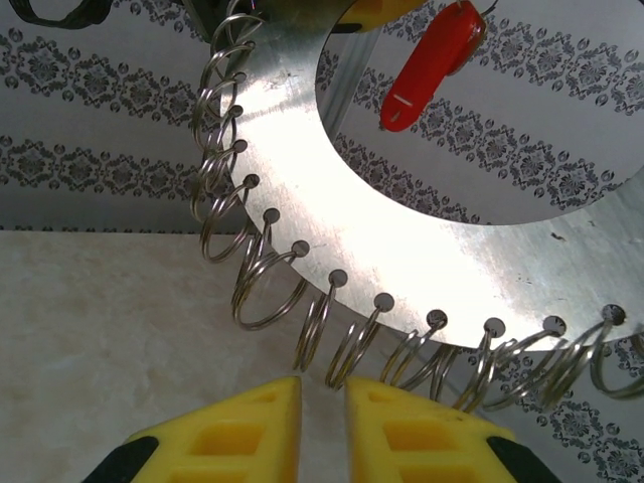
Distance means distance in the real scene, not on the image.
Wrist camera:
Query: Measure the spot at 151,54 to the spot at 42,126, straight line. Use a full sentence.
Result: The distance of the spot at 151,54 from the spot at 42,126 is about 0.177m.
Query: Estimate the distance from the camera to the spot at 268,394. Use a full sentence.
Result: In this image, the depth of the spot at 268,394 is roughly 0.081m.
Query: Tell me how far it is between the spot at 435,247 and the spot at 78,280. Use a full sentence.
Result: A straight line from the spot at 435,247 to the spot at 78,280 would be 0.506m long.
